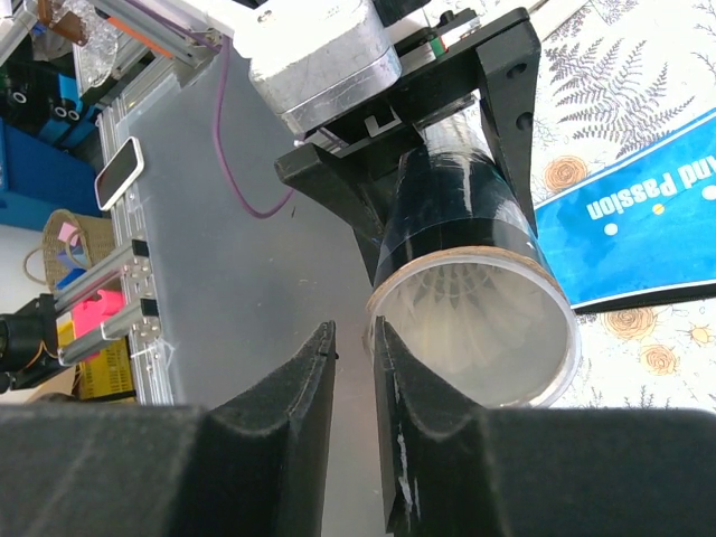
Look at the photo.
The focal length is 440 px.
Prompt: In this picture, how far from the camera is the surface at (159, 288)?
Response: 72.6 cm

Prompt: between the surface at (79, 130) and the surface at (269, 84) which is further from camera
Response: the surface at (79, 130)

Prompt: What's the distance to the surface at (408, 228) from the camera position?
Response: 16.4 cm

